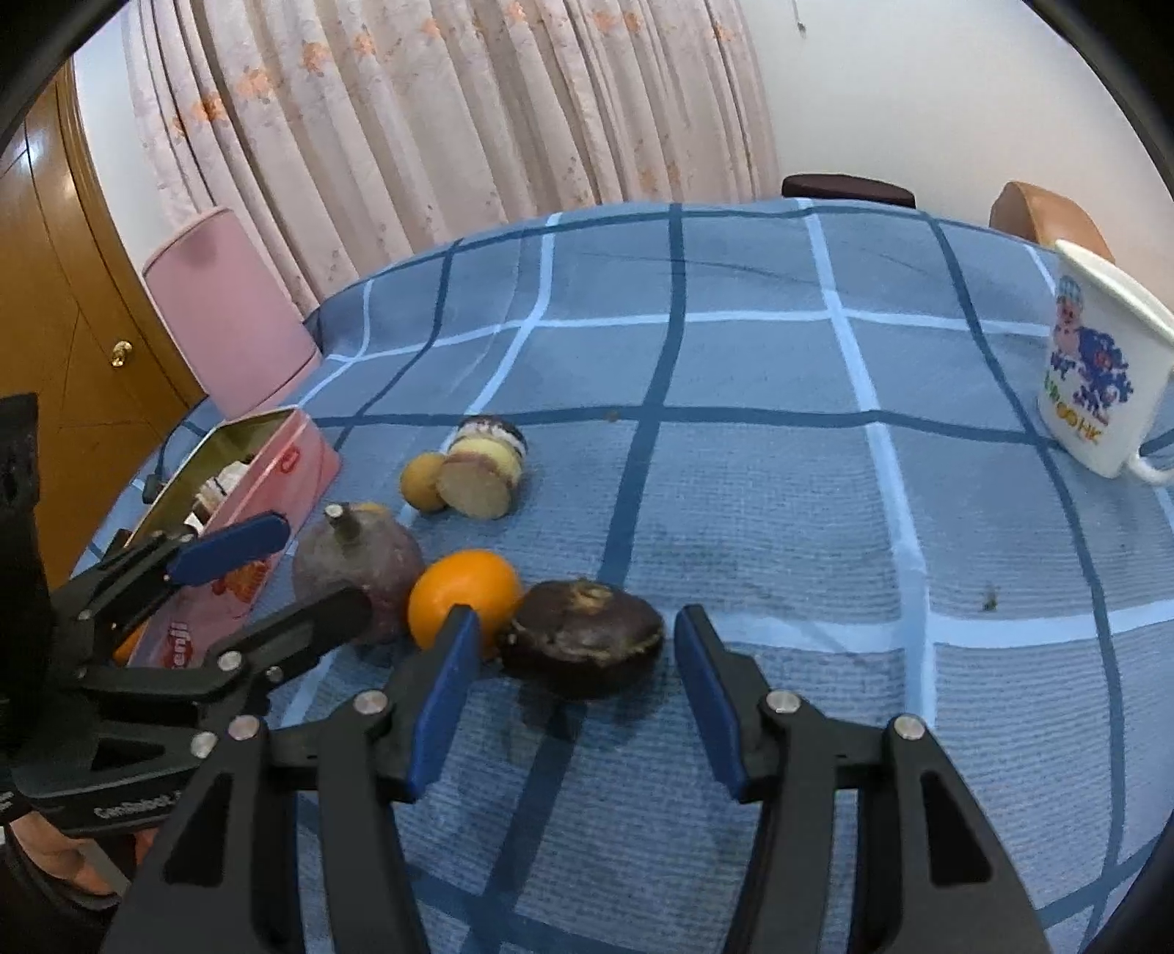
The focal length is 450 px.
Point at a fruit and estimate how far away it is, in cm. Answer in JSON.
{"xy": [417, 481], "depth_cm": 19.0}
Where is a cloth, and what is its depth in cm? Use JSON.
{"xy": [776, 415], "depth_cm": 18.5}
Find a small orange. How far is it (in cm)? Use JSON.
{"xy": [475, 577], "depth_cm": 13.3}
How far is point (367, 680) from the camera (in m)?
0.15
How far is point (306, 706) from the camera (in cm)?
14.3
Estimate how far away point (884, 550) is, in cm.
12.6
